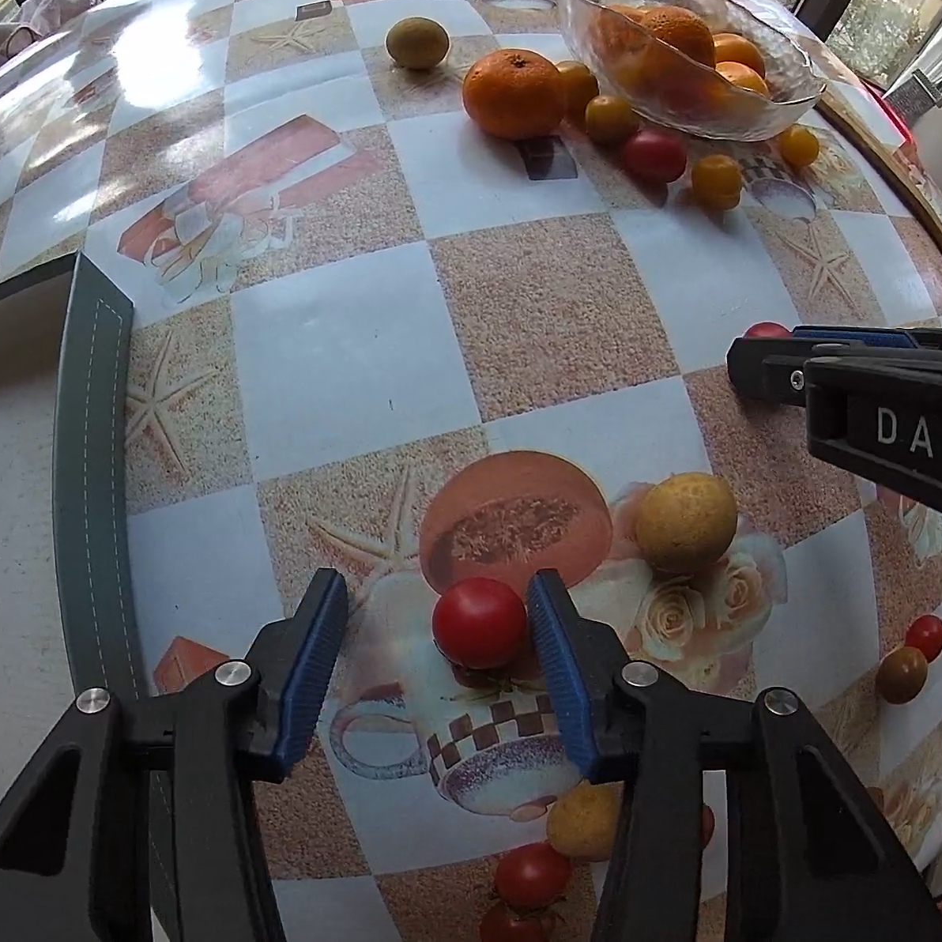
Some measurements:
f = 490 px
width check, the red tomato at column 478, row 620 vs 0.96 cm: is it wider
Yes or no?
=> yes
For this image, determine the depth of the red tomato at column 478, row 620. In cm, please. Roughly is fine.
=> I'd say 11 cm.
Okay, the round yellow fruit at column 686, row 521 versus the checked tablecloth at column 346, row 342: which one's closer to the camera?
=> Going with the round yellow fruit.
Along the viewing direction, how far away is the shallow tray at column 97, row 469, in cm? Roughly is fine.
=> The depth is 11 cm.
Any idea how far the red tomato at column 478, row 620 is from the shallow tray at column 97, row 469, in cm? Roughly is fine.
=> Somewhere around 11 cm.
